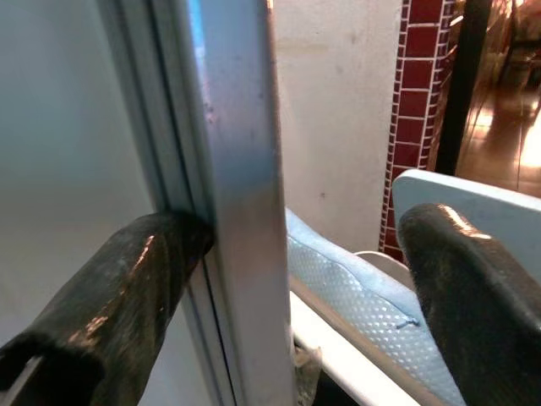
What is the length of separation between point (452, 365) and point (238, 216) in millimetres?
61

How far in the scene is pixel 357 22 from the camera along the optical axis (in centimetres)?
56.8

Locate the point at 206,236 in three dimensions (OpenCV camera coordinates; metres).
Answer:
(-0.017, 0.010, 0.093)

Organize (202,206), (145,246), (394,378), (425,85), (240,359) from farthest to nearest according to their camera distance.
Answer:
(425,85), (394,378), (240,359), (202,206), (145,246)

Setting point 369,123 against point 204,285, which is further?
point 369,123

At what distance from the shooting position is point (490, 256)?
0.066 metres

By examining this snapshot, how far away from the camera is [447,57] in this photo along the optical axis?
20.37 inches

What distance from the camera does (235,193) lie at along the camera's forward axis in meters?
0.090

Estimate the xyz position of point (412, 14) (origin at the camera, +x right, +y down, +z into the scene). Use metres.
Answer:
(0.215, -0.274, 0.497)

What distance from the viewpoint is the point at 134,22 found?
73 millimetres

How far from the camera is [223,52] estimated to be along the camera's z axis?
7.5cm

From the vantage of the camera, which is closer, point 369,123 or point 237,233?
point 237,233

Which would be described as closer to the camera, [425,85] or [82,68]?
[82,68]

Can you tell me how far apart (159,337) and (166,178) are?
4.0 centimetres

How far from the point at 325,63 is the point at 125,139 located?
0.615 m

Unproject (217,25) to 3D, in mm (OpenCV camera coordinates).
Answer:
(-11, -37, 73)

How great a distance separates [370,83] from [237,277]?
58.1cm

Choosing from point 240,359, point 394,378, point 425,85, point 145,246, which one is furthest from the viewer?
point 425,85

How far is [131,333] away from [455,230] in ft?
0.232

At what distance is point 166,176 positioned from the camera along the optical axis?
90 mm

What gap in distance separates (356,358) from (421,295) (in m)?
0.143

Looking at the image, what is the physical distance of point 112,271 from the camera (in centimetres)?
6.3

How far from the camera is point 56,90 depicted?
0.278ft
